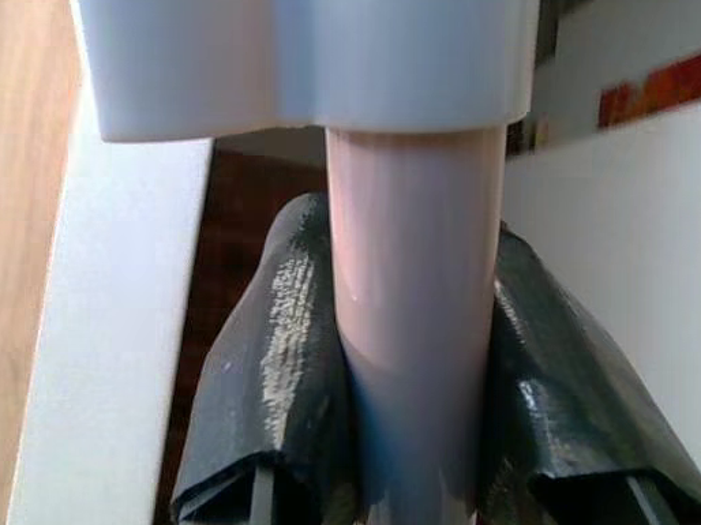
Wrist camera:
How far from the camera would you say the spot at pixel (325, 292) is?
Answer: 6.3cm
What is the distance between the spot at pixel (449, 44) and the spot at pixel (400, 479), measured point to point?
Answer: 5.0cm
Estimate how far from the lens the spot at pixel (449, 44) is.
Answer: 6.1cm
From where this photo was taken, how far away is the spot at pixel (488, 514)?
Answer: 6.4cm
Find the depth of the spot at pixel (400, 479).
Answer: 6.5cm
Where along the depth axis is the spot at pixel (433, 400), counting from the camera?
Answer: 6.1cm
